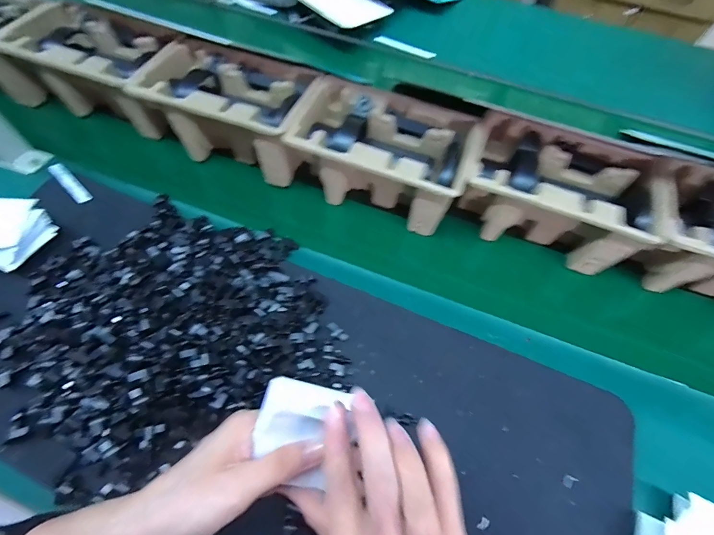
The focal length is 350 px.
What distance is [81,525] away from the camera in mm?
214

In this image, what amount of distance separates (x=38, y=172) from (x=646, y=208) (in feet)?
2.623

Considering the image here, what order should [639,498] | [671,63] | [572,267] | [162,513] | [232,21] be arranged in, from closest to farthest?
[162,513] < [639,498] < [572,267] < [232,21] < [671,63]

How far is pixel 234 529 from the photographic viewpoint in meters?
0.353

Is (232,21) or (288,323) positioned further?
(232,21)

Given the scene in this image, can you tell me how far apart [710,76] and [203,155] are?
1.070 meters

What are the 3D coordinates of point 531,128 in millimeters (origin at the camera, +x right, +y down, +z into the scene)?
(229, -183, 454)

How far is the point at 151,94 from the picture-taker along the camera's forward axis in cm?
42.9

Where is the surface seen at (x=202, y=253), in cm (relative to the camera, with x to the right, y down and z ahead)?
(-19.0, -1.7, 42.7)

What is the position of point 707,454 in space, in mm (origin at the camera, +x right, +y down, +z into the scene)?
(396, 211, 397)

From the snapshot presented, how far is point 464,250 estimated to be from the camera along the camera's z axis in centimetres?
53.4

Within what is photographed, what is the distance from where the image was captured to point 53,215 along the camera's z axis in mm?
433

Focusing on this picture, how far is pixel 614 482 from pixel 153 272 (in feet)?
1.712

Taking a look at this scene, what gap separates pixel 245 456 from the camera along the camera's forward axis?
0.730 feet

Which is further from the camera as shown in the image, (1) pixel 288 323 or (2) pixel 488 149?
(2) pixel 488 149

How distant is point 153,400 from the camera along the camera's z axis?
329mm

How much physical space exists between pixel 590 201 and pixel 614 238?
5.3cm

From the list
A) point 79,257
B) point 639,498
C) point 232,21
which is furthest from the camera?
point 232,21

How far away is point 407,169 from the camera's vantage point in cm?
41.5

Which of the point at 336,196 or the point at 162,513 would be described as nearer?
the point at 162,513

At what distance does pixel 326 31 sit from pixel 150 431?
758mm

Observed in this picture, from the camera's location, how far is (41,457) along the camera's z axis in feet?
1.105

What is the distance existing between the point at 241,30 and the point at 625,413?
35.90 inches
